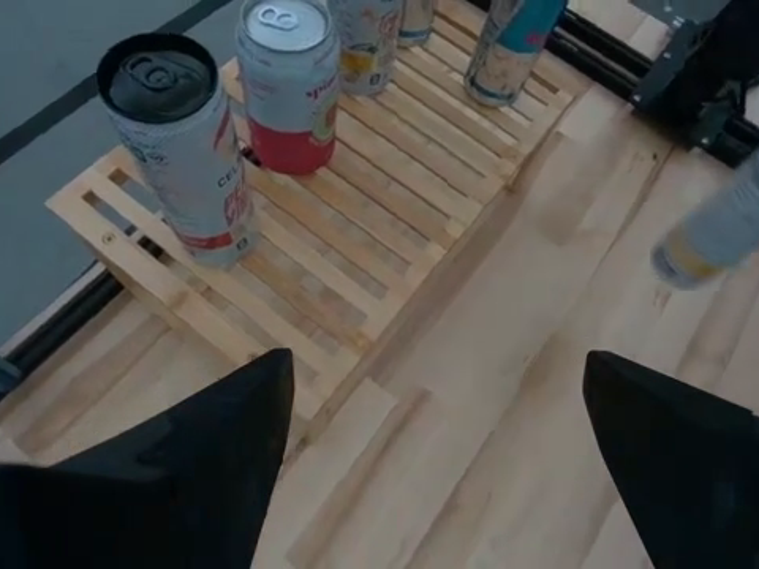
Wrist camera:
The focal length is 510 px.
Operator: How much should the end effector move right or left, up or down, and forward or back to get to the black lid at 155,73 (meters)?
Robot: left 0.126 m, up 0.070 m and forward 0.163 m
